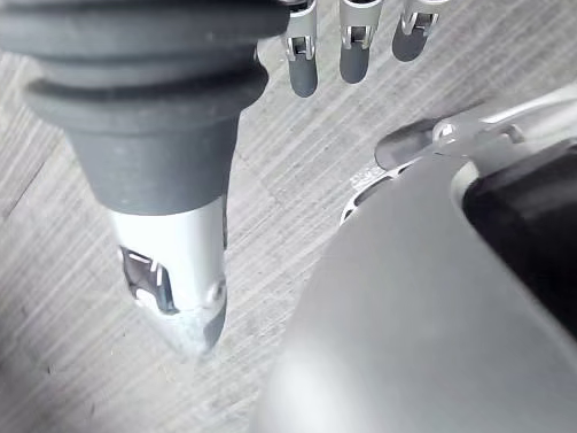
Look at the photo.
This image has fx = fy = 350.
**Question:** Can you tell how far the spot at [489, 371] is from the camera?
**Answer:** 7.1 centimeters

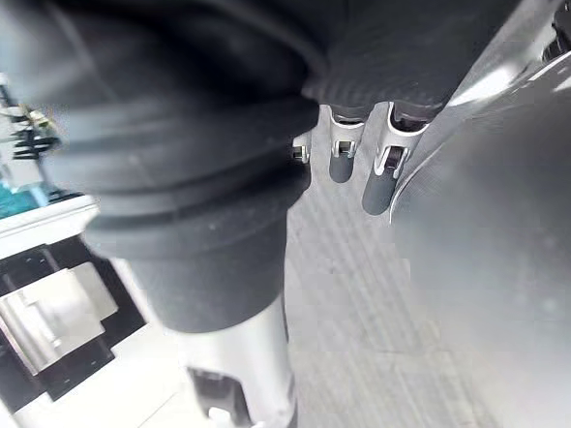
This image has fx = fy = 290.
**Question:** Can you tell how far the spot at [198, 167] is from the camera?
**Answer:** 5.2 centimeters

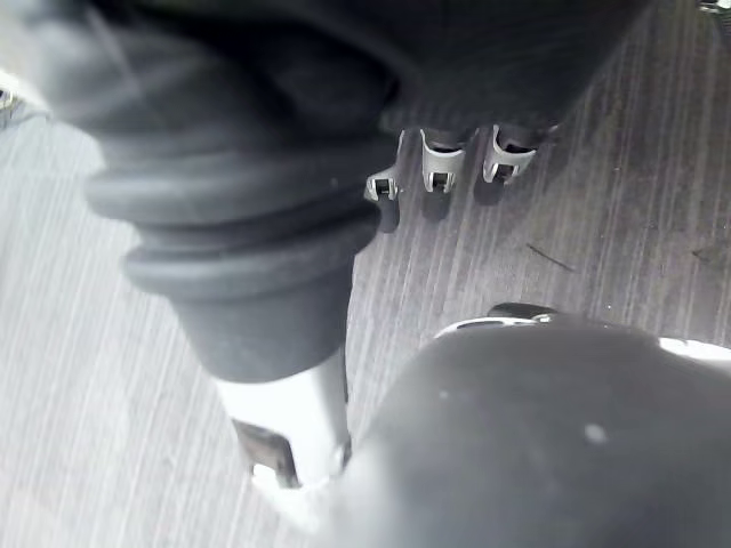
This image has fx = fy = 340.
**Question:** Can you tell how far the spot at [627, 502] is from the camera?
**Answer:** 10.6 centimeters

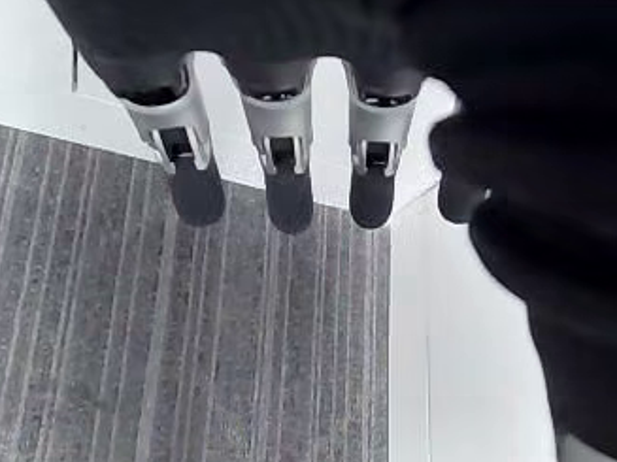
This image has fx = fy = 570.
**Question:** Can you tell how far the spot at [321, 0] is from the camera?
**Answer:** 6.3 centimeters

